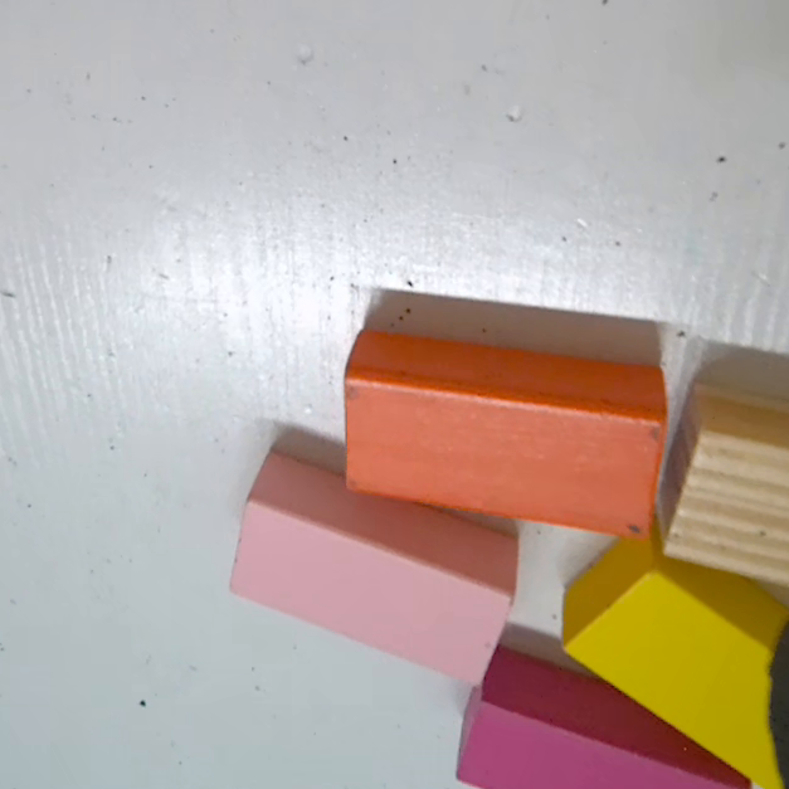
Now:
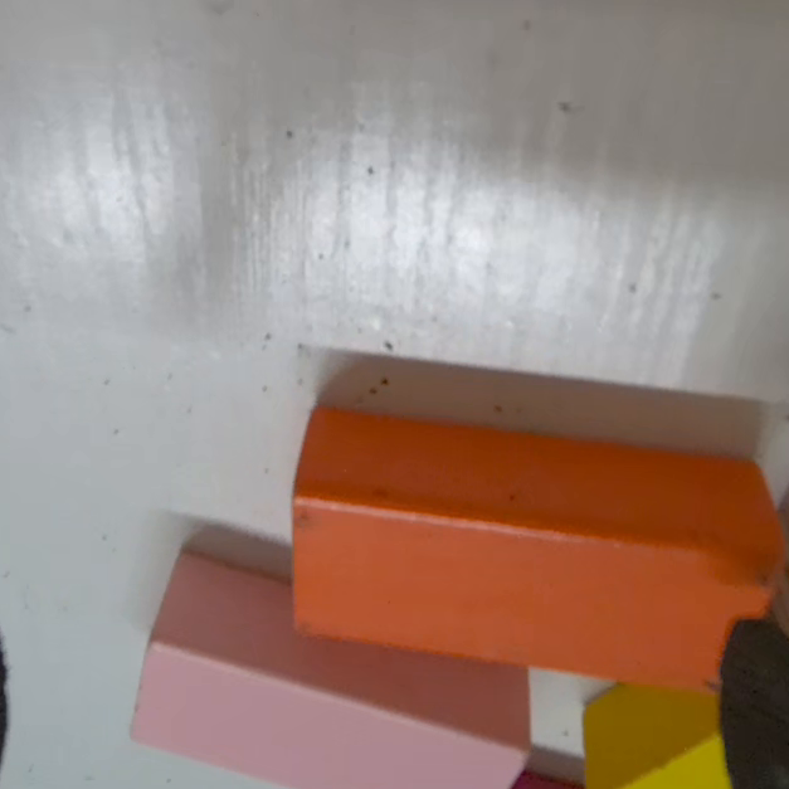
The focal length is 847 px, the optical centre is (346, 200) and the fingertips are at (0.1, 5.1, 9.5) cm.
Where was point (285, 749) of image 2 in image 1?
[339, 596]
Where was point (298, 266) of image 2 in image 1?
[352, 227]
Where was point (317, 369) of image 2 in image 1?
[363, 301]
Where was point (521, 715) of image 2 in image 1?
[510, 571]
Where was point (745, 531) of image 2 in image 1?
[652, 404]
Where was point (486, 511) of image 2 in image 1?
[480, 387]
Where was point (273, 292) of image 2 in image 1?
[335, 245]
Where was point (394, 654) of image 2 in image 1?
[418, 509]
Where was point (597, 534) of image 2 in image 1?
[545, 402]
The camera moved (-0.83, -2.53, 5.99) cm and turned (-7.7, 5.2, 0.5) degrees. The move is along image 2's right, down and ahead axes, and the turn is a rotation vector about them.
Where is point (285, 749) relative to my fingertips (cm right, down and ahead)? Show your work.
Match in image 1: (339, 596)
Lens distortion: small
With the camera's turn undone = (339, 596) rotated by (7.7, -5.2, -0.5) degrees = (267, 466)
Shift in y = 466 - 749 = -283 px
Pixels from centre = 466 - 200 = 266 px
Depth = (focal length * move down - pixels from centre * move ahead) / shift = (847 * (-2.53) - 266 * 5.99) / (-283) = (-2142.91 - 1593.34) / (-283) = -3736.25 / (-283) = 13.2 cm
Right of the camera ~ -1.0 cm
Down from the camera ~ 8.0 cm
From the fingertips = (right, down, depth) - fingertips = (-1.0, 8.0, 13.2) - (0.1, 5.1, 9.5) = (-1.1, 2.9, 3.7) cm
Is that point where the fingertips would close? no
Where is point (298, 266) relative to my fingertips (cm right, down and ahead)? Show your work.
Match in image 1: (352, 227)
Lens distortion: small
With the camera's turn undone = (352, 227) rotated by (7.7, -5.2, -0.5) degrees = (274, 113)
Shift in y = 113 - 266 = -153 px
Pixels from centre = 113 - 200 = -87 px
Depth = (focal length * move down - pixels from centre * move ahead) / shift = (847 * (-2.53) - (-87) * 5.99) / (-153) = (-2142.91 - (-521.13)) / (-153) = -1621.78 / (-153) = 10.6 cm
Right of the camera = (x - centre x) * depth / focal length = (298 - 346) * 10.6 / 847 = -0.6 cm
Down from the camera = (y - centre y) * depth / focal length = (266 - 200) * 10.6 / 847 = 0.8 cm
From the fingertips = (right, down, depth) - fingertips = (-0.6, 0.8, 10.6) - (0.1, 5.1, 9.5) = (-0.7, -4.3, 1.1) cm
Is that point where the fingertips would close? no
